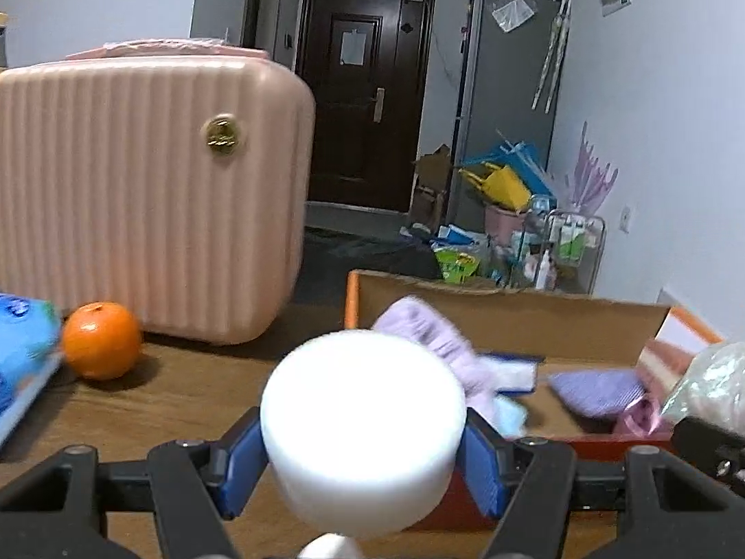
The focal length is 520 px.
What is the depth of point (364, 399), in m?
0.131
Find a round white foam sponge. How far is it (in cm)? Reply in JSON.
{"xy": [362, 439], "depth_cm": 12.2}
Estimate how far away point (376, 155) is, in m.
4.655
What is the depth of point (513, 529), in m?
0.070
